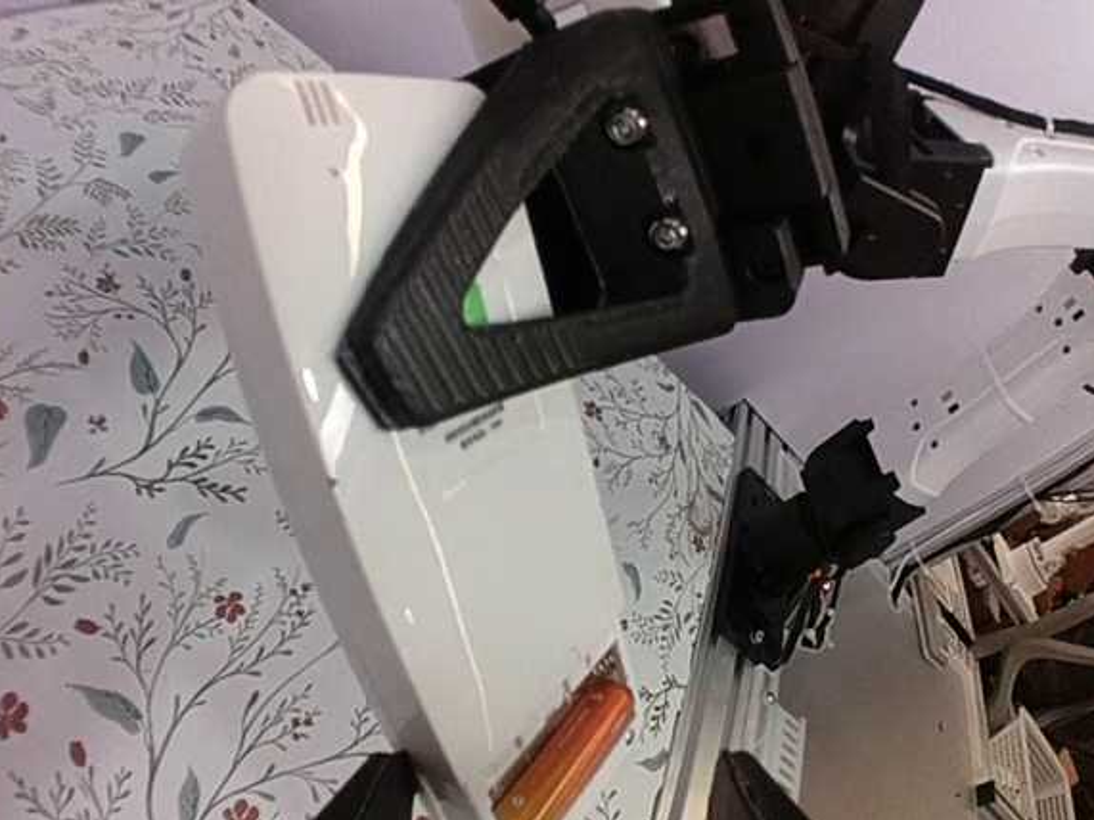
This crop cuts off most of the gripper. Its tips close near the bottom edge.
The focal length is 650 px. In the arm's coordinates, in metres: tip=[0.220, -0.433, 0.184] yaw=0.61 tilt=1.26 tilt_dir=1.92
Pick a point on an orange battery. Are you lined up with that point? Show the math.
Orange battery: at (596, 719)
Where the gripper would land if it went straight down: (510, 801)
Gap right in the picture ≈ 0.018 m
Gap up in the picture ≈ 0.019 m
Picture right, in the arm's axes = (cos(yaw), sin(yaw)) = (cos(0.61), sin(0.61)) = (0.820, 0.573)
Picture up, in the arm's axes = (-sin(yaw), cos(yaw)) = (-0.573, 0.820)
Move = gap right * picture right + gap up * picture up = 0.018 * (0.820, 0.573) + 0.019 * (-0.573, 0.820) = (0.004, 0.026) m
New position = tip + move = (0.220, -0.433) + (0.004, 0.026) = (0.224, -0.407) m
Length of the move = sqrt(0.004^2 + 0.026^2) = 0.026 m
Lined up (within 0.02 m)? 0.026 >= 0.02, so no
